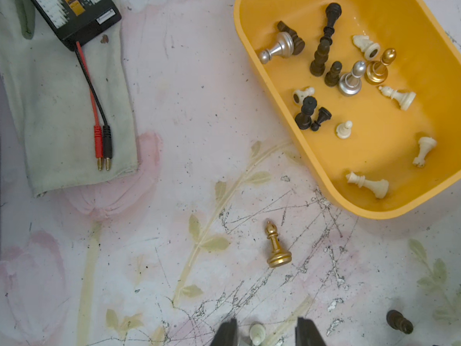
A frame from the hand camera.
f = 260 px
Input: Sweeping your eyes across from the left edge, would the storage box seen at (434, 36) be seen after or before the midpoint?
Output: after
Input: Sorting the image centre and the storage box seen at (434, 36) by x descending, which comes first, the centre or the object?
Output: the object
